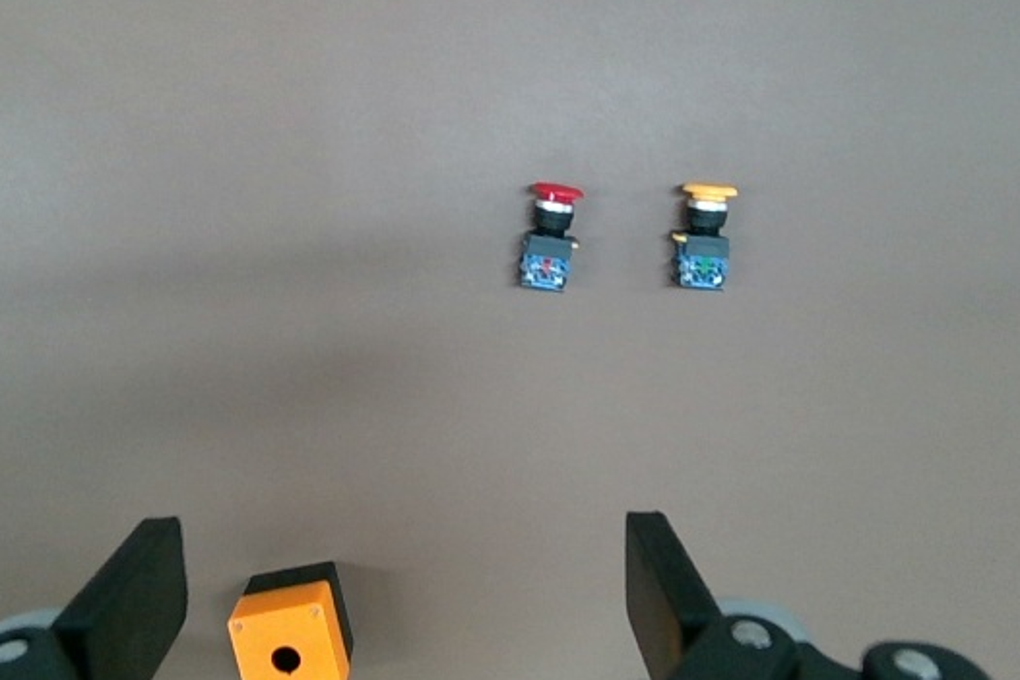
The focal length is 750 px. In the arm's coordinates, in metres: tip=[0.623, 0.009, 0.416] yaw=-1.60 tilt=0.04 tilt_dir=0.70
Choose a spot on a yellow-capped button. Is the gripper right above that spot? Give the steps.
Yellow-capped button: at (702, 237)
Going straight down, the gripper lands at: (450, 285)
Gap right in the picture ~ 0.187 m
Gap up in the picture ~ 0.036 m
Picture right, in the arm's axes = (cos(yaw), sin(yaw)) = (cos(-1.60), sin(-1.60)) = (-0.029, -1.000)
Picture up, in the arm's axes = (-sin(yaw), cos(yaw)) = (1.000, -0.029)
Move = gap right * picture right + gap up * picture up = 0.187 * (-0.029, -1.000) + 0.036 * (1.000, -0.029) = (0.031, -0.188) m
Target = tip + move = (0.623, 0.009) + (0.031, -0.188) = (0.654, -0.179) m
Distance to move = sqrt(0.031**2 + (-0.188)**2) = 0.191 m
Lined up (within 0.02 m)? 0.191 >= 0.02, so no
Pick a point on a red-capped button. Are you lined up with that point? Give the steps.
Red-capped button: at (549, 237)
Going straight down, the gripper lands at: (450, 285)
Gap right in the picture ~ 0.075 m
Gap up in the picture ~ 0.038 m
Picture right, in the arm's axes = (cos(yaw), sin(yaw)) = (cos(-1.60), sin(-1.60)) = (-0.029, -1.000)
Picture up, in the arm's axes = (-sin(yaw), cos(yaw)) = (1.000, -0.029)
Move = gap right * picture right + gap up * picture up = 0.075 * (-0.029, -1.000) + 0.038 * (1.000, -0.029) = (0.036, -0.076) m
Target = tip + move = (0.623, 0.009) + (0.036, -0.076) = (0.659, -0.067) m
Distance to move = sqrt(0.036**2 + (-0.076)**2) = 0.084 m
Lined up (within 0.02 m)? 0.084 >= 0.02, so no
